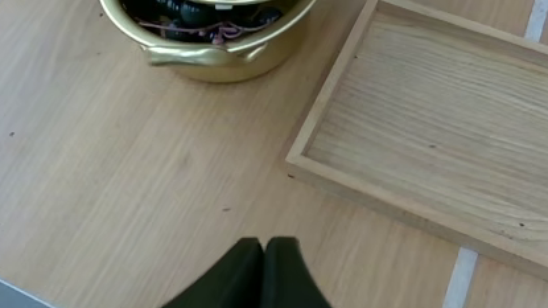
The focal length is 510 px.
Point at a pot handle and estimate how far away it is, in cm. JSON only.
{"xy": [160, 56], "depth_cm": 29.7}
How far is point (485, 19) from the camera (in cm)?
41.9
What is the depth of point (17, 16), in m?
0.43
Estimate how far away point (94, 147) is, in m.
0.38
